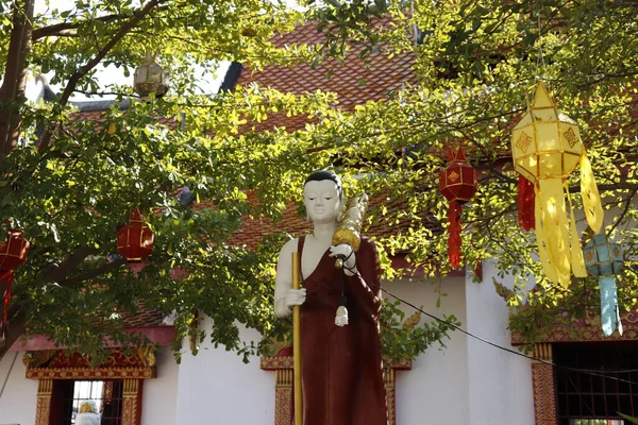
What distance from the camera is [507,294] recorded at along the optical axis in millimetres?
9859

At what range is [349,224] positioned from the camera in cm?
582

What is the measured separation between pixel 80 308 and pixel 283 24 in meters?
3.37

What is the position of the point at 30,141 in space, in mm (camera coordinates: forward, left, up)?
(8047, 2528, 619)

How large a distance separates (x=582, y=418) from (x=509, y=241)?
2.39 m

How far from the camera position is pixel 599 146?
7.98m

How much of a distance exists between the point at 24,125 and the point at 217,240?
1923mm

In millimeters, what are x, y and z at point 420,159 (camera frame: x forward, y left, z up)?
(8180, -904, 468)

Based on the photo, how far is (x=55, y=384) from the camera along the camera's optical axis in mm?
12844

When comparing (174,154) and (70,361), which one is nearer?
(174,154)

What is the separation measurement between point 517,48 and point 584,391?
14.8 feet

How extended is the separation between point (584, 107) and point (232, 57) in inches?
132

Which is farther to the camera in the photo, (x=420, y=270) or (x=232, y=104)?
(x=420, y=270)

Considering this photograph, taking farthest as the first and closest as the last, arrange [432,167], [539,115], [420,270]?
[420,270] → [432,167] → [539,115]

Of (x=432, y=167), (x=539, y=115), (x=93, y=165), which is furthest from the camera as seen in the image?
(x=432, y=167)

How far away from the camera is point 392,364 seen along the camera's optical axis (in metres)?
10.1

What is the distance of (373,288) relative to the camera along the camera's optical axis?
5.86 m

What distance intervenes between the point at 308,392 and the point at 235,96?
382 centimetres

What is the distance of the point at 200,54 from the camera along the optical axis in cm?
906

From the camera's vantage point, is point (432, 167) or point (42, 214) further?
point (432, 167)

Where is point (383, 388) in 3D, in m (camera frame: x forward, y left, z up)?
(5.70, -0.40, -1.09)

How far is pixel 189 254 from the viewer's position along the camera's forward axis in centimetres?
856

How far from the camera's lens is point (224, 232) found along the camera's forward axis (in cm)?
830
